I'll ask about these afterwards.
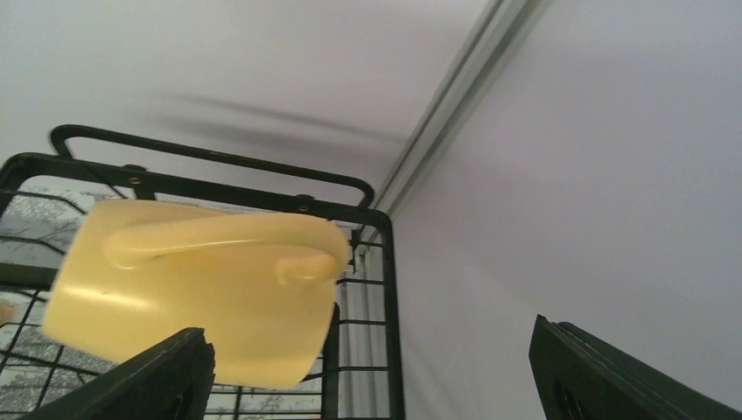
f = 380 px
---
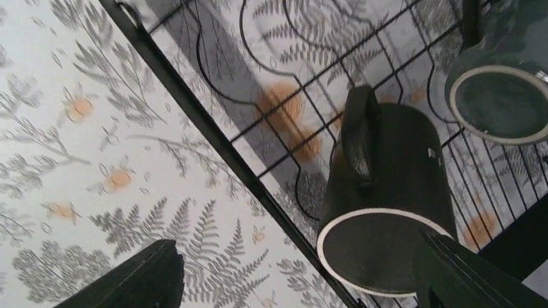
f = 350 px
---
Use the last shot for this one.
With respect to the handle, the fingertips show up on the left side of the frame.
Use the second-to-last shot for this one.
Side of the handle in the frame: left.
